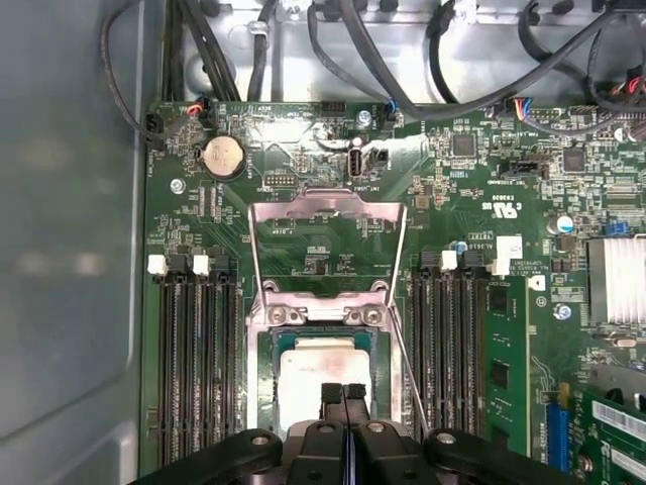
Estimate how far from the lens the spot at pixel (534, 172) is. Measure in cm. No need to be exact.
about 20 centimetres

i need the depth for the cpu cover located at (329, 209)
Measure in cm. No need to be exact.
about 20 centimetres

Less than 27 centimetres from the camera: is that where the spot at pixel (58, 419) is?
yep

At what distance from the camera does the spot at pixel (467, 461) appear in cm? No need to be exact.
about 10 centimetres

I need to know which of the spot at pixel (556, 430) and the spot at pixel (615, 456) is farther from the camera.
the spot at pixel (556, 430)

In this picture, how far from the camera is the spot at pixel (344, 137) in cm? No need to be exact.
about 21 centimetres

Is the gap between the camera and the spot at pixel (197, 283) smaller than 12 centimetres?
nope

